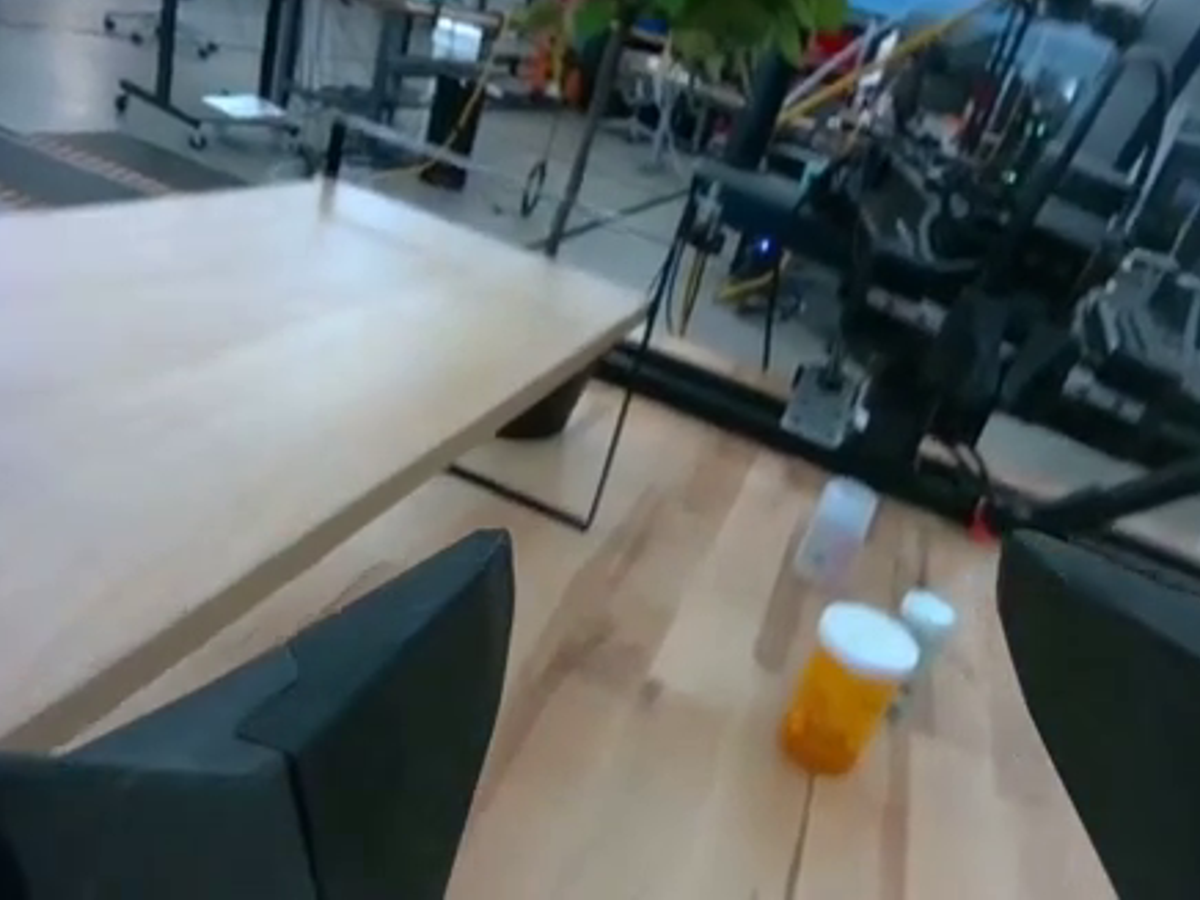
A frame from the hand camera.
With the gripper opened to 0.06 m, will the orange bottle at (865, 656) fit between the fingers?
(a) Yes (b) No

a

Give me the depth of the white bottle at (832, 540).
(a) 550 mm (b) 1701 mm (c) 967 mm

a

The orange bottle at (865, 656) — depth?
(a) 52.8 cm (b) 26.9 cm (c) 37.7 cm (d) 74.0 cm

c

